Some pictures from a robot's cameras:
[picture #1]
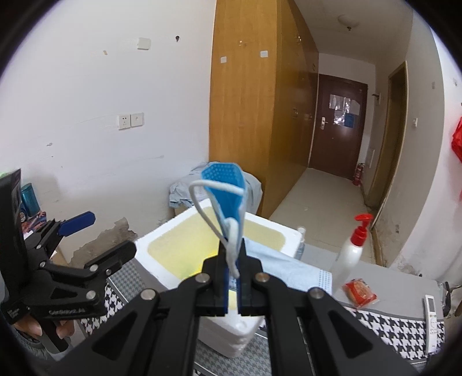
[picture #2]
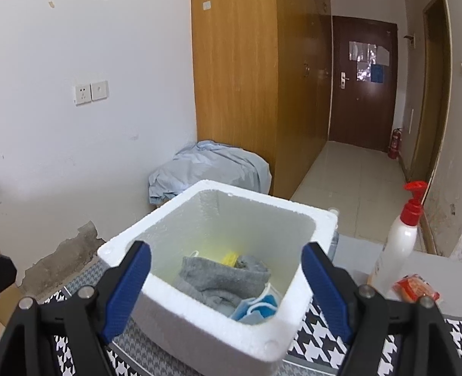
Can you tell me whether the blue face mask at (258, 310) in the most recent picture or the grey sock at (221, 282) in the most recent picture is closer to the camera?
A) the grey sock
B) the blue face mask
B
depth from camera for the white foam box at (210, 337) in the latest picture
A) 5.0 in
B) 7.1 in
A
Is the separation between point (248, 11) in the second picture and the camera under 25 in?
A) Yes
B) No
B
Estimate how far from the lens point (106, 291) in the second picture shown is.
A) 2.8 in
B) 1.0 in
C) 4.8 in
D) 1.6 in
A
